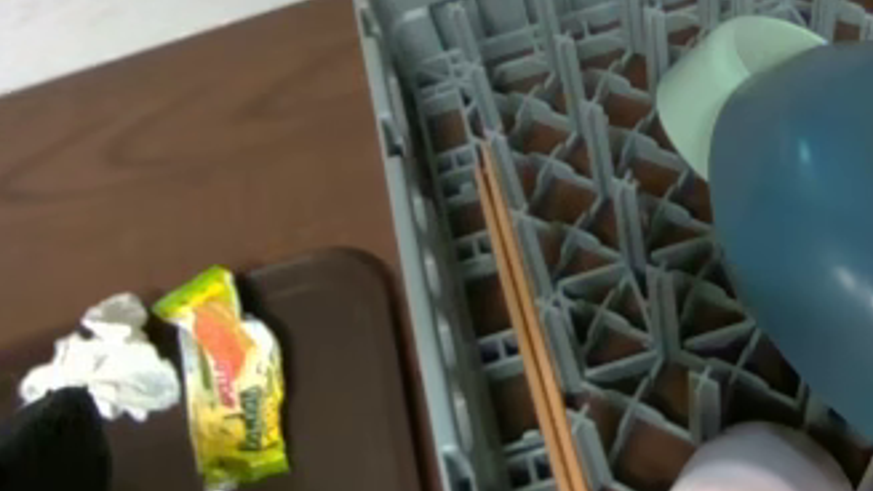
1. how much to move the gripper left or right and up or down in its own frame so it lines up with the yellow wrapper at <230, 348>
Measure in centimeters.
Left by 16.2 cm and down by 23.6 cm
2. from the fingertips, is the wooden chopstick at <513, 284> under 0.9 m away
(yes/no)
Yes
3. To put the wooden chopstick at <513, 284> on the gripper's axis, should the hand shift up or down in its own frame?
Down
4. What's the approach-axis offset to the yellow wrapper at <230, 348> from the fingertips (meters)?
0.321 m
